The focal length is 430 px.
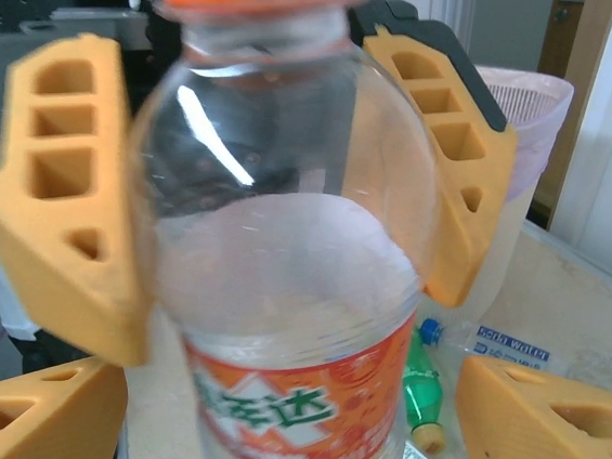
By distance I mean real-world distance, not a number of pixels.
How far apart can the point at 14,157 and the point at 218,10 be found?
0.135ft

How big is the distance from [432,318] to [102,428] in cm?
53.2

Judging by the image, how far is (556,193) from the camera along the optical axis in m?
0.83

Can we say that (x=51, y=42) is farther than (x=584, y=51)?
No

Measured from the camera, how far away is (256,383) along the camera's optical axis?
0.08m

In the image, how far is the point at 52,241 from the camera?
0.06 m

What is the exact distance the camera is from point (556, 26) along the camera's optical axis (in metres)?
1.91

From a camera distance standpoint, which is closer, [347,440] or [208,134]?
[208,134]

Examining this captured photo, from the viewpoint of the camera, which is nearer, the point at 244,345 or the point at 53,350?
the point at 244,345

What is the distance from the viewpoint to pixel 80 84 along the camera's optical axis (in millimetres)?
84

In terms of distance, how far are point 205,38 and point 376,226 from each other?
44 mm

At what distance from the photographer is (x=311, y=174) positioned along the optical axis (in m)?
0.08

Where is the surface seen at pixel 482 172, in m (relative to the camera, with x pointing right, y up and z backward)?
(0.036, 0.012, -0.088)

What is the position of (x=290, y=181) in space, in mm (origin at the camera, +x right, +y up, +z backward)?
(-3, 8, -75)

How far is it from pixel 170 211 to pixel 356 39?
74 mm

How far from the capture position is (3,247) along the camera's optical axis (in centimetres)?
6.7

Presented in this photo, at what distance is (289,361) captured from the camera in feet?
0.25
